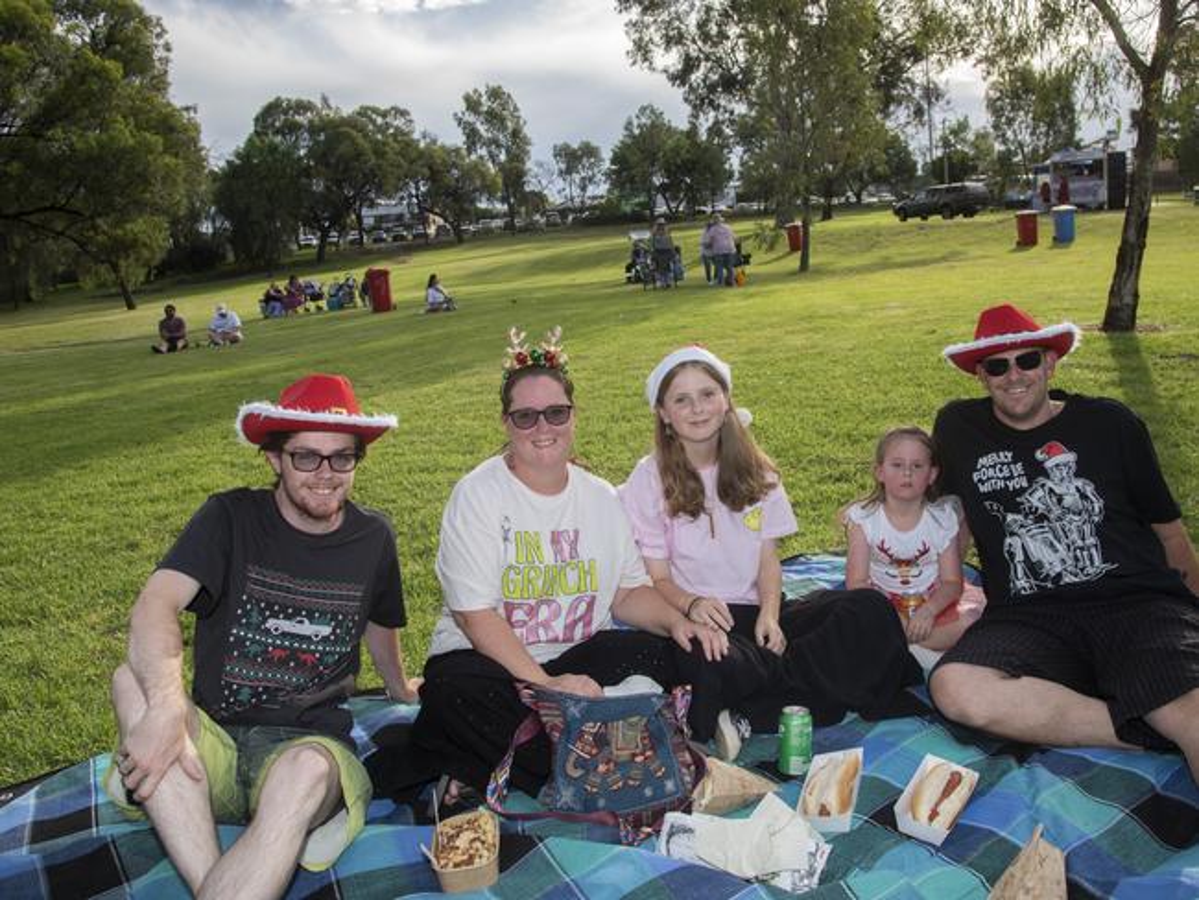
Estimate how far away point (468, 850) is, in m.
2.658
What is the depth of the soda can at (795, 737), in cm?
333.0
